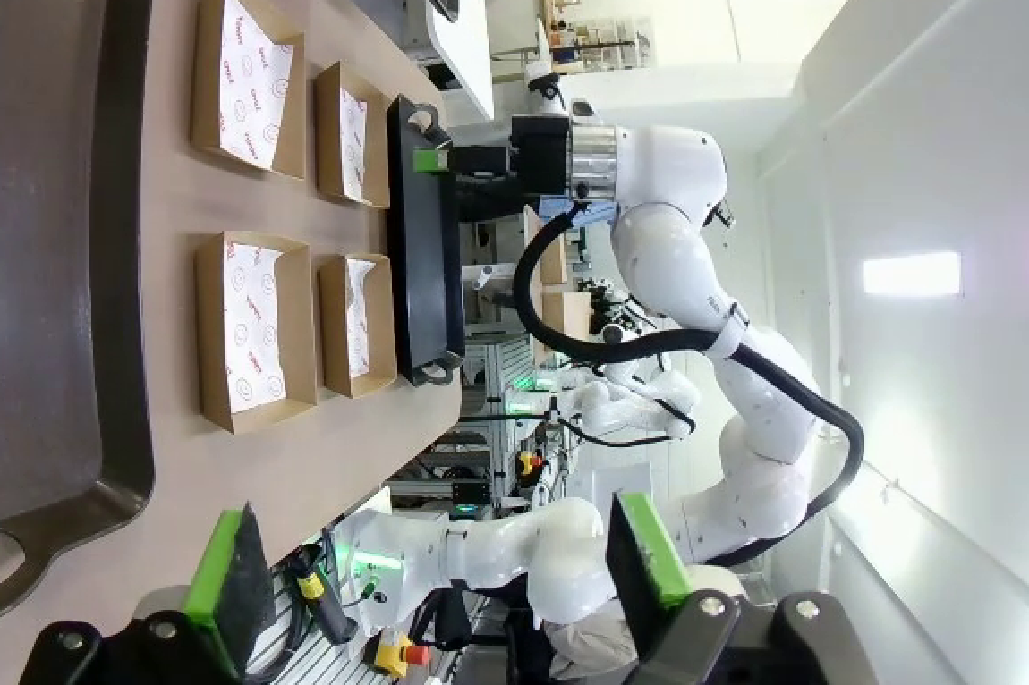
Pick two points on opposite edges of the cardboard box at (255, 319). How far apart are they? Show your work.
Actual span ~ 15.9 cm
Endpoints: (252, 234), (260, 429)
Apparent span = sqrt((260 - 252)**2 + (429 - 234)**2) = 195 px
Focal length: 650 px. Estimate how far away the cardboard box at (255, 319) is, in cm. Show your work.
Depth = focal length * actual span / apparent span = 650 * 15.9 / 195 = 53.0 cm
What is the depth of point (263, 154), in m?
0.531
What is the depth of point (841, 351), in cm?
338.6
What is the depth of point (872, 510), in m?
2.821
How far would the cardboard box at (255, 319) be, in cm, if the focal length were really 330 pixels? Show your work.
Depth = focal length * actual span / apparent span = 330 * 15.9 / 195 = 26.9 cm
